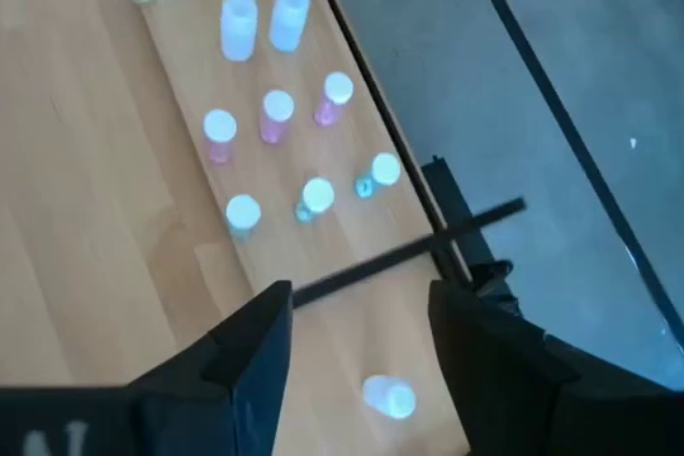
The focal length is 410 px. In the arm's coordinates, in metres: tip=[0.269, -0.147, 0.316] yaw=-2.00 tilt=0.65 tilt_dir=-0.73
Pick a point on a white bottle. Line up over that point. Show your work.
White bottle: at (285, 24)
Spot straight below the gripper: (260, 322)
Gap right in the image ≈ 0.005 m
Gap up in the image ≈ 0.277 m
Image right, in the arm's axes = (cos(yaw), sin(yaw)) = (cos(-2.00), sin(-2.00)) = (-0.416, -0.909)
Image up, in the arm's axes = (-sin(yaw), cos(yaw)) = (0.909, -0.416)
Move = gap right · image right + gap up · image up = 0.005 · (-0.416, -0.909) + 0.277 · (0.909, -0.416) = (0.250, -0.120) m
Goal = tip + move = (0.269, -0.147) + (0.250, -0.120) = (0.519, -0.267) m
Distance to move = √(0.250² + (-0.120)²) = 0.277 m
Already lined up (within 0.02 m)? 0.277 ≥ 0.02, so no
